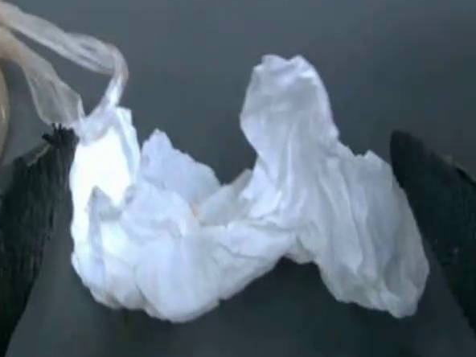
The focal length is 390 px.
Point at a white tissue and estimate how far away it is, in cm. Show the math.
Location: (170, 241)
Edges: (72, 192), (397, 185)
Span in the image = sqrt((397 - 72)^2 + (192 - 185)^2) = 325 px
Actual span: about 10.4 cm
Distance = focal length * actual span / span in the image = 390 * 10.4 / 325 = 12.5 cm
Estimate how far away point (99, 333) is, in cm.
12.6
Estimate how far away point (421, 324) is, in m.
0.126
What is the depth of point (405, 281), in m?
0.116
